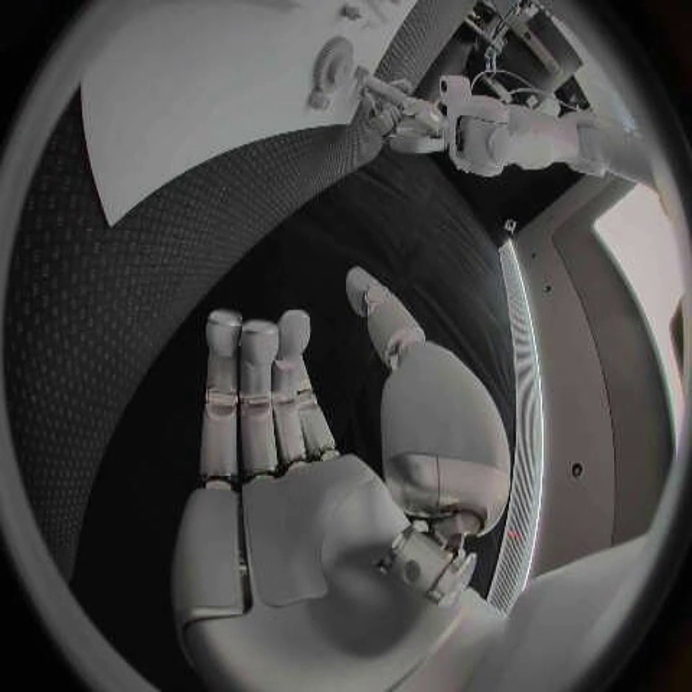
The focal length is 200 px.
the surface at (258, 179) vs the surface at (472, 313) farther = The surface at (472, 313).
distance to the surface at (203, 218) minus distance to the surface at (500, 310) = -129.0 centimeters.
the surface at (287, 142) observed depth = 18.9 centimeters.
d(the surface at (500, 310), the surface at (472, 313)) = 71.0 centimeters.
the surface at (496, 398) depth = 95.6 centimeters.
